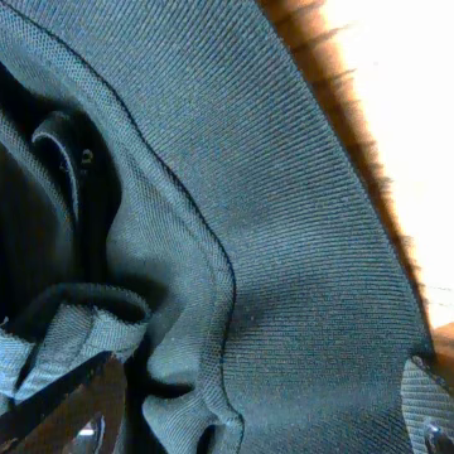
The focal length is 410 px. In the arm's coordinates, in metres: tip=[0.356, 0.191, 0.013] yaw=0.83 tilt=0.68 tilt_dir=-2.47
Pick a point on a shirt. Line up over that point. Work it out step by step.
Shirt: at (280, 314)
Where the gripper would land: (307, 339)
Error right in the image: about -0.009 m
Error up in the image: about 0.004 m
Image right, in the arm's axes = (cos(yaw), sin(yaw)) = (cos(0.83), sin(0.83)) = (0.675, 0.738)
Image up, in the arm's axes = (-sin(yaw), cos(yaw)) = (-0.738, 0.675)
Move = error right * image right + error up * image up = -0.009 * (0.675, 0.738) + 0.004 * (-0.738, 0.675) = (-0.009, -0.004) m
New position = tip + move = (0.356, 0.191) + (-0.009, -0.004) = (0.347, 0.187) m
Distance to move = sqrt((-0.009)^2 + (-0.004)^2) = 0.010 m
Already lined up (within 0.02 m)? 0.010 < 0.02, so yes
